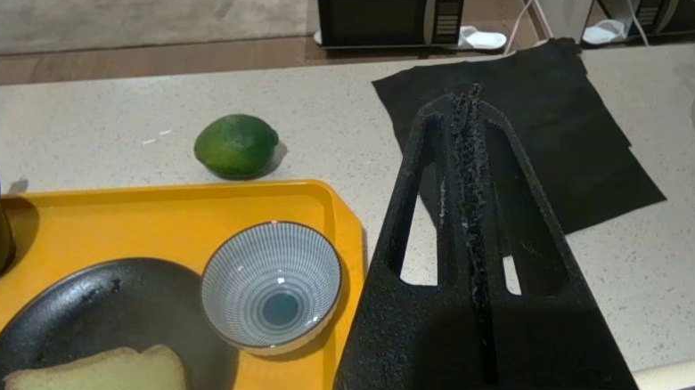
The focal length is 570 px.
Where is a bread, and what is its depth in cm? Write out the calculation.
Location: (121, 385)
Edge pixels: (4, 384), (186, 384)
Apparent size = 186 − 4 = 182 px
Physical size ≈ 14.0 cm
Depth = focal length × physical size ÷ apparent size = 570 × 14.0 ÷ 182 = 43.8 cm
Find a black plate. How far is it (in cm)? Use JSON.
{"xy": [126, 303], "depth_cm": 50.1}
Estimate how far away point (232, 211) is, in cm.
58.2
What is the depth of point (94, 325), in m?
0.49
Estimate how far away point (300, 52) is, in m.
1.98
